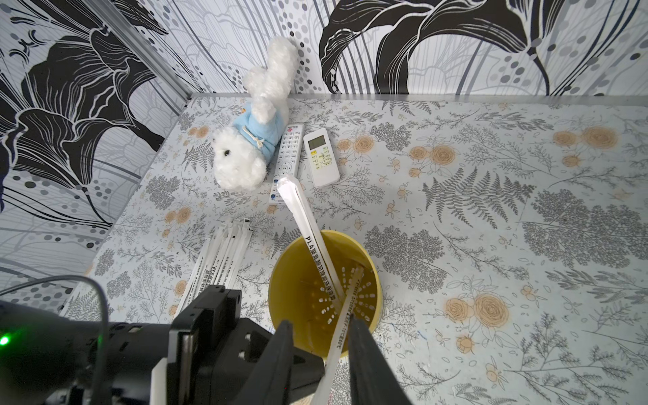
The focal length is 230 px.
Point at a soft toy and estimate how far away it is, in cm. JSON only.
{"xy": [244, 144], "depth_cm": 43.6}
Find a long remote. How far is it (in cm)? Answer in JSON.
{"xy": [289, 152], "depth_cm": 48.5}
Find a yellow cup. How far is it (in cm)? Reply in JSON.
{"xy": [289, 296], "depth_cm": 26.6}
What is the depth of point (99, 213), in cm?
63.0
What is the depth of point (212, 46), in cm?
57.5
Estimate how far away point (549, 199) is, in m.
0.330
